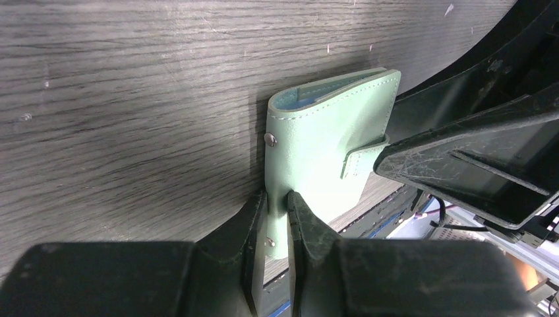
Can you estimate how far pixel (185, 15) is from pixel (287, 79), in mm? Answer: 50 millimetres
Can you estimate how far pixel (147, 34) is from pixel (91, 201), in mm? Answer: 54 millimetres
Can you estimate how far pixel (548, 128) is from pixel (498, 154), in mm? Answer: 22 millimetres
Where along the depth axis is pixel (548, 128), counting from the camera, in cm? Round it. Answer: 13 centimetres
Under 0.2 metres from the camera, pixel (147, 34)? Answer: yes
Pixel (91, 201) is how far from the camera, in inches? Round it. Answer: 4 inches
